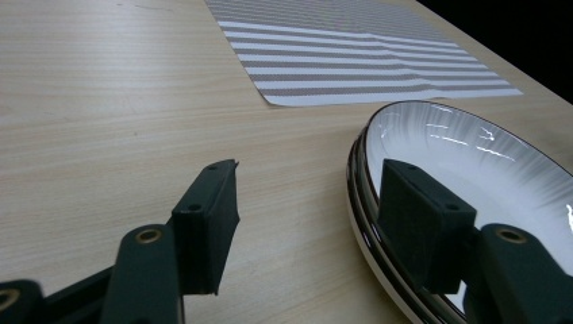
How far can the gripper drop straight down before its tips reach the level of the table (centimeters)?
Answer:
The tips are 6.4cm up.
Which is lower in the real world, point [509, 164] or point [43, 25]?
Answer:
It's point [43, 25].
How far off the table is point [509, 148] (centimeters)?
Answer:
It's 4.5cm up.
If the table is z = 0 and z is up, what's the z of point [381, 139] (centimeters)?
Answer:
It's 3.5cm up.
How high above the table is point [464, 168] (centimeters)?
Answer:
Its height is 2.2cm.
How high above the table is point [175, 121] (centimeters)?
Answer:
It's 0.0cm up.
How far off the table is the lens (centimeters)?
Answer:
It's 14.6cm up.
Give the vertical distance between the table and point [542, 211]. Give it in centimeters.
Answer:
Its height is 3.1cm.
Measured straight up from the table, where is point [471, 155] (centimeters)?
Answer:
Its height is 3.0cm.
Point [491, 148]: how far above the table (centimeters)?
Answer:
Its height is 3.9cm.
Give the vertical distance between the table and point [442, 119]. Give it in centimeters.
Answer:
Its height is 4.3cm.
